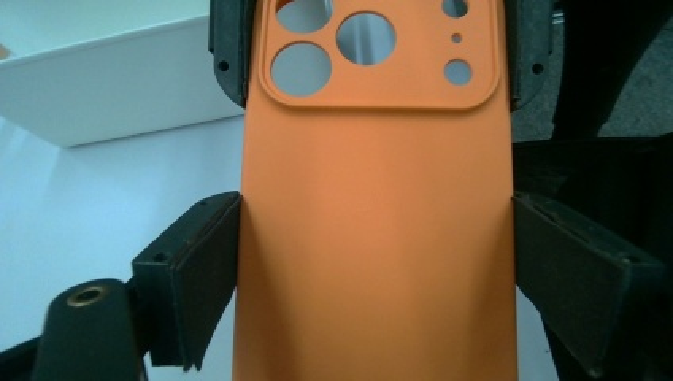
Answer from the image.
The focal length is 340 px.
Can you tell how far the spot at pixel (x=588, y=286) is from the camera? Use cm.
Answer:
6.0 centimetres
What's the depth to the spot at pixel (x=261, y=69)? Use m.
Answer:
0.098 metres
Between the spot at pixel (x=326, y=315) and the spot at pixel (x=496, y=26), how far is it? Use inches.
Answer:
3.7 inches
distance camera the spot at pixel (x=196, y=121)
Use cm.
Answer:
27.9 centimetres
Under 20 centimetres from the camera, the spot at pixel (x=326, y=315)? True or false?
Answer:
true
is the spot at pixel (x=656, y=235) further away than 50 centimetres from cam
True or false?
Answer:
false
